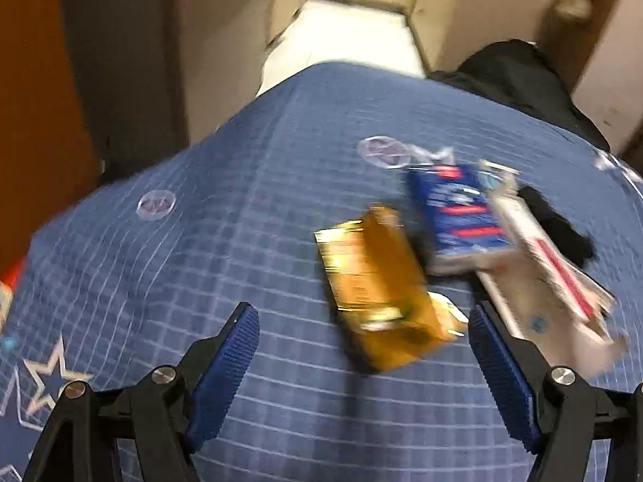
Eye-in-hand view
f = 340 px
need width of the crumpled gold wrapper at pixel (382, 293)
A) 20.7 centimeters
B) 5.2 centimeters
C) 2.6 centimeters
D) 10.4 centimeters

B) 5.2 centimeters

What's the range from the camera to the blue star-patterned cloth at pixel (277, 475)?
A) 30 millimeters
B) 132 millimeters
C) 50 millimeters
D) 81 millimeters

B) 132 millimeters

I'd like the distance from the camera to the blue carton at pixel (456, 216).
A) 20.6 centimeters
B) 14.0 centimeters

A) 20.6 centimeters

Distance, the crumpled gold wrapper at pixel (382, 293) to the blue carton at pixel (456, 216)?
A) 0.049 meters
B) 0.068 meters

B) 0.068 meters

